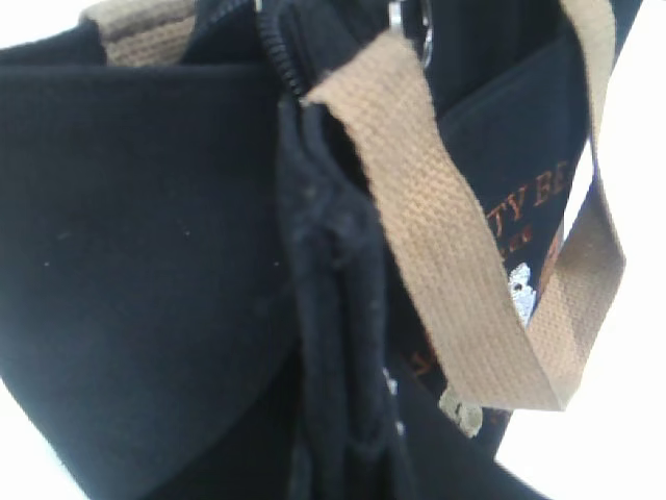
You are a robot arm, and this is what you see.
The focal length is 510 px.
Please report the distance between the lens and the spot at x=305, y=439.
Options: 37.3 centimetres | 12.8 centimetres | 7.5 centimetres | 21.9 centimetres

7.5 centimetres

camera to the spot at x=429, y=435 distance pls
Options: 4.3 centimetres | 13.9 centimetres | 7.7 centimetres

7.7 centimetres

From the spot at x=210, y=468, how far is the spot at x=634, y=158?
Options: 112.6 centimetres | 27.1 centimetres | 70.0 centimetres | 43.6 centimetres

27.1 centimetres

